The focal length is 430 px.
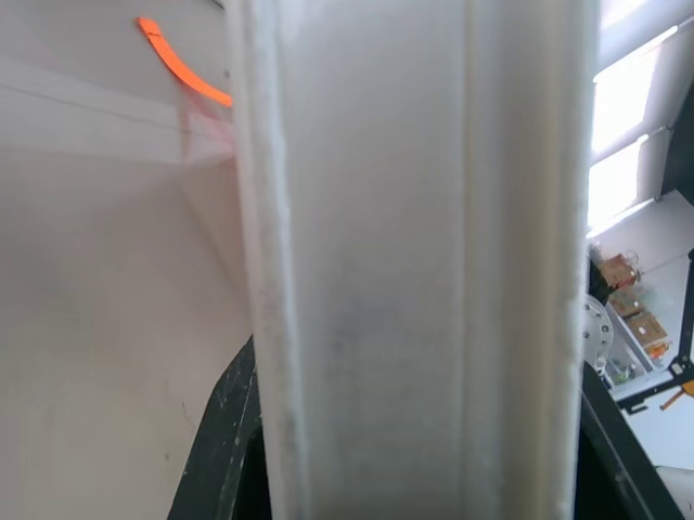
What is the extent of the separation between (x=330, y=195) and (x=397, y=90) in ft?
0.055

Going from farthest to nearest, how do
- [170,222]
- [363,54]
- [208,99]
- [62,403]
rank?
[208,99] → [170,222] → [62,403] → [363,54]

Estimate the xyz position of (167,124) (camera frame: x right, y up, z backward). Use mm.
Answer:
(-143, 110, -340)

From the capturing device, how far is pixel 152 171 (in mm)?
293

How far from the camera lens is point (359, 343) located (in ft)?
0.192

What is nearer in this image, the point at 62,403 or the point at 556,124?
the point at 556,124

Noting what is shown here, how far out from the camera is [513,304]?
0.061 metres

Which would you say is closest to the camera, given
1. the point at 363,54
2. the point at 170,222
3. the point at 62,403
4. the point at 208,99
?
the point at 363,54

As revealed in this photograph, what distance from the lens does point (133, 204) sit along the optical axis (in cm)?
26.3

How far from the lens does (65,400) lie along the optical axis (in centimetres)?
17.2

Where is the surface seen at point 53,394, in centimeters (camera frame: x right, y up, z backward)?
(-11.7, -5.4, -16.9)

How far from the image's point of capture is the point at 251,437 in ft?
0.210

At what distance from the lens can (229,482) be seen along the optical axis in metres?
0.059

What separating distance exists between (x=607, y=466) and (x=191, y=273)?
0.255 metres

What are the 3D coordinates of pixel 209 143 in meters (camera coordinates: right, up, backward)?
(-0.123, 0.106, -0.384)

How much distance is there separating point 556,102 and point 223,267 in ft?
0.915

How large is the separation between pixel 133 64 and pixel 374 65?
1.188 ft

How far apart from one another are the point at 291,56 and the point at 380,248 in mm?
28

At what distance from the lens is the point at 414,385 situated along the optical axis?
5.9cm

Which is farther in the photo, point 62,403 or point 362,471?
point 62,403

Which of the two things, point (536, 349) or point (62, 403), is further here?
point (62, 403)

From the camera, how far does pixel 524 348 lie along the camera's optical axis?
0.200 ft

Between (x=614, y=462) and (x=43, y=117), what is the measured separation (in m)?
0.291
